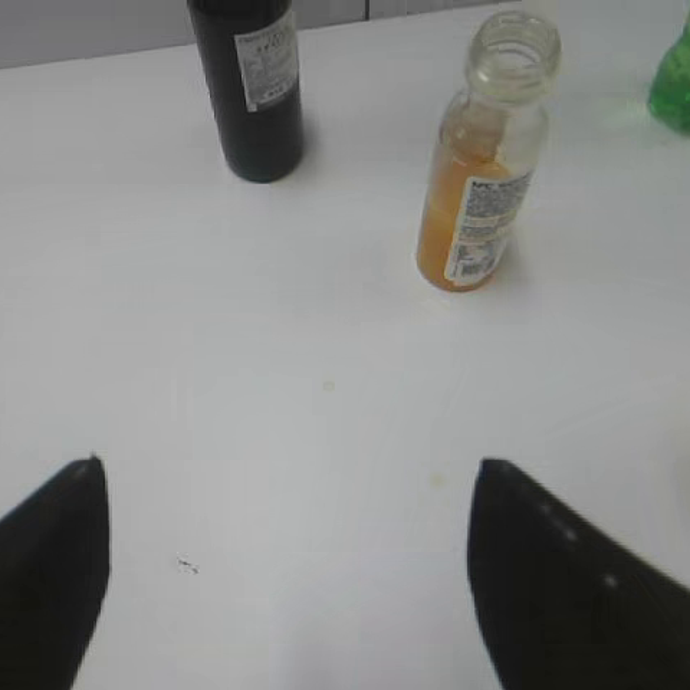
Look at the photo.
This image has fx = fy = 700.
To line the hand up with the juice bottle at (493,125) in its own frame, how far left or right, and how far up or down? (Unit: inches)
3.7 to the right, then 1.8 up
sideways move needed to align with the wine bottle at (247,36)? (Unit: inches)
0.7 to the left
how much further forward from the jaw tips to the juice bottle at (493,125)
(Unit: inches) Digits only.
8.9
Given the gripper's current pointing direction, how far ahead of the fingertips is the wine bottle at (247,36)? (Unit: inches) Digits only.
12.4
